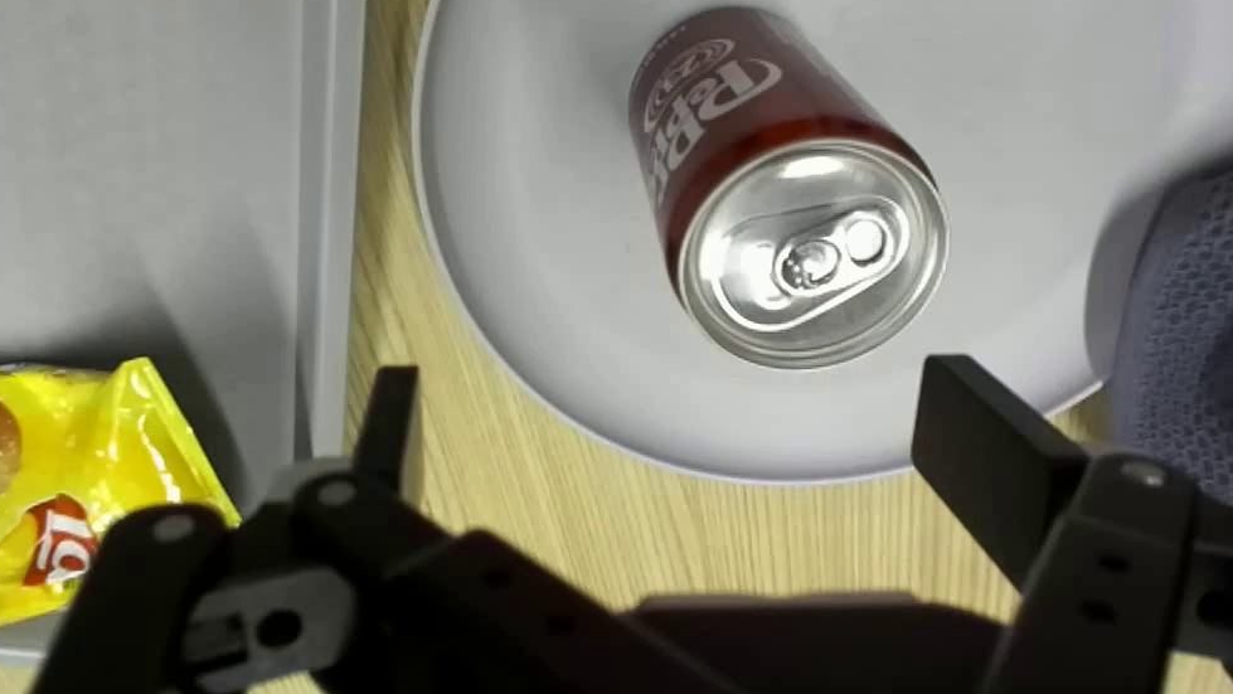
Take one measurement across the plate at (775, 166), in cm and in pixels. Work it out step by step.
Actual size ~ 24.4 cm
Edge pixels: (416, 166), (1197, 166)
Size in pixels = 1197 - 416 = 781 px
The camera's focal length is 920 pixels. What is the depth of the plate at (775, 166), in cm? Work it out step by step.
Depth = focal length * actual size / size in pixels = 920 * 24.4 / 781 = 28.7 cm
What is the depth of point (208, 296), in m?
0.315
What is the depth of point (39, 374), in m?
0.312
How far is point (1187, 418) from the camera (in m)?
0.313
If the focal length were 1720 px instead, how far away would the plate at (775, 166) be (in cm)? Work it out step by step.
Depth = focal length * actual size / size in pixels = 1720 * 24.4 / 781 = 53.7 cm
